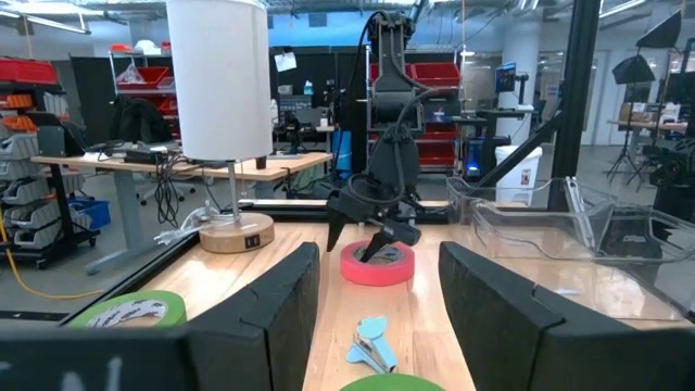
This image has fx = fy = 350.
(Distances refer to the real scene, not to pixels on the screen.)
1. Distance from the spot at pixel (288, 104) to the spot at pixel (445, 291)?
Roughly 4.65 meters
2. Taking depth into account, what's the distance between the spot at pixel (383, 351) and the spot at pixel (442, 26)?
Roughly 5.37 meters
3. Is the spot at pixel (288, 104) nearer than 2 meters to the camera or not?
No
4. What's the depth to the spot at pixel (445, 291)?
Roughly 0.10 meters
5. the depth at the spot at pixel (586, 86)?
Roughly 0.67 meters
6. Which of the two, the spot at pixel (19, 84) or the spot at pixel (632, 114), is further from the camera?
The spot at pixel (632, 114)
